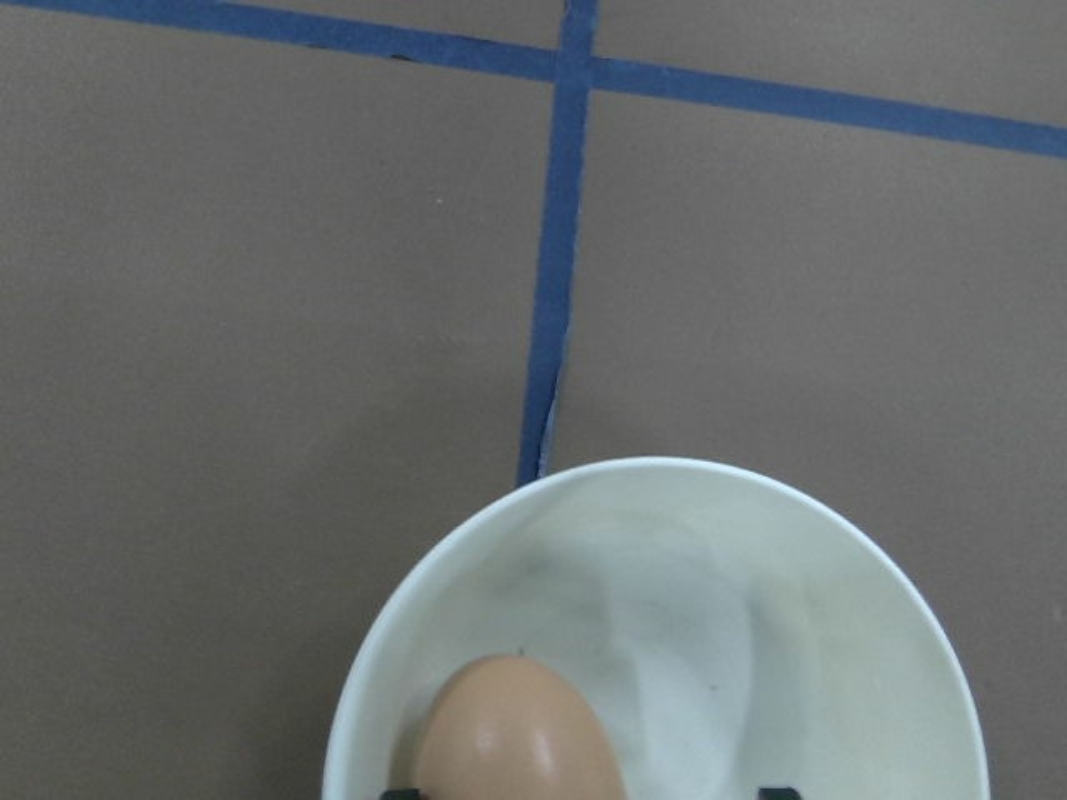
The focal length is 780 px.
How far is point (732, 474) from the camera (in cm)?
16.6
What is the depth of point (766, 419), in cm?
20.6
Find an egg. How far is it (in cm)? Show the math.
Pixel: (512, 732)
Endpoints: (424, 727), (601, 727)
Apparent span = 601 - 424 = 177 px
Real span ~ 3.8 cm
Depth = focal length * real span / apparent span = 780 * 3.8 / 177 = 16.7 cm
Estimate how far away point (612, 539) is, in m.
0.186
